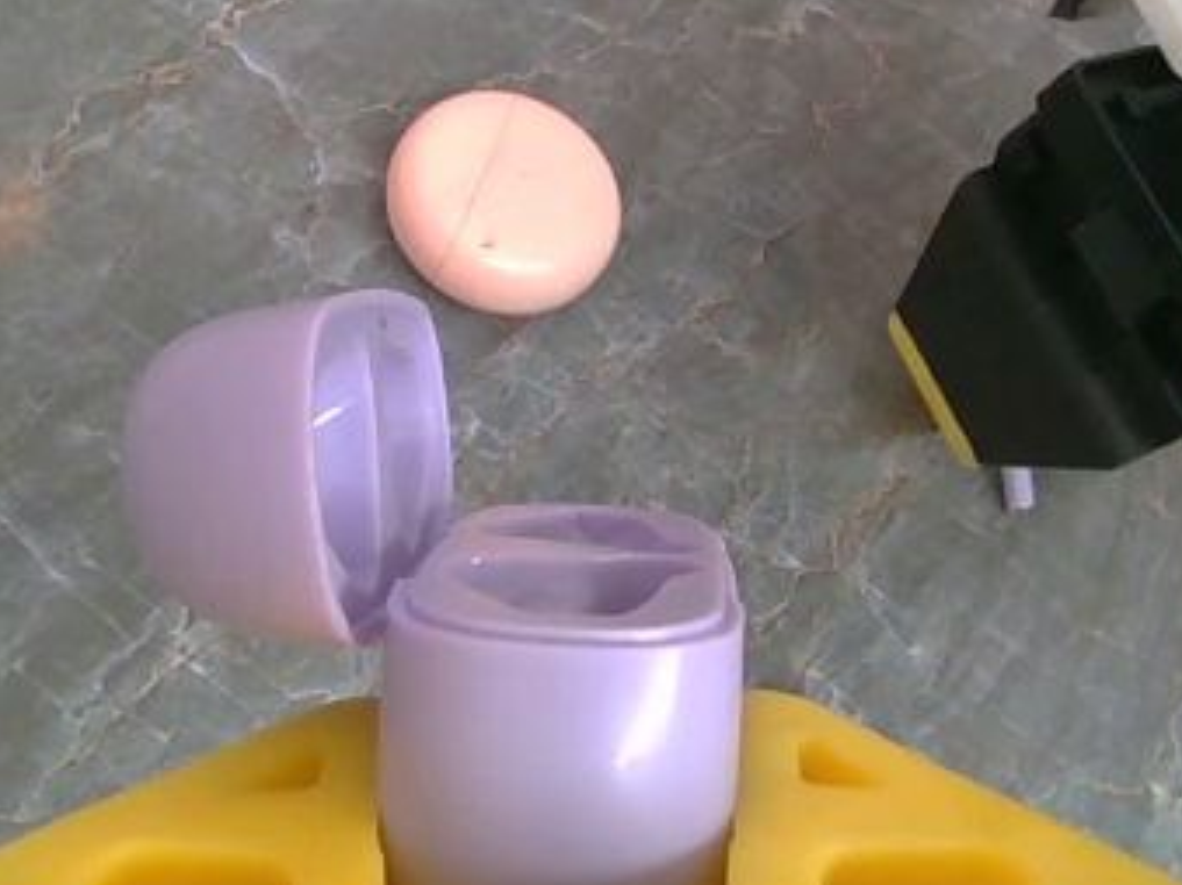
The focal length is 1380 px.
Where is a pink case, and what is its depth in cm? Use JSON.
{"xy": [510, 203], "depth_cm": 27.5}
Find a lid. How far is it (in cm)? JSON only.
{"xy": [280, 465], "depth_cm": 7.2}
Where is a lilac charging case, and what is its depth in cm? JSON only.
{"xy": [556, 830], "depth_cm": 6.7}
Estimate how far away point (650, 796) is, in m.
0.068
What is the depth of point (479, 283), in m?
0.272
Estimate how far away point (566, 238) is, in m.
0.277
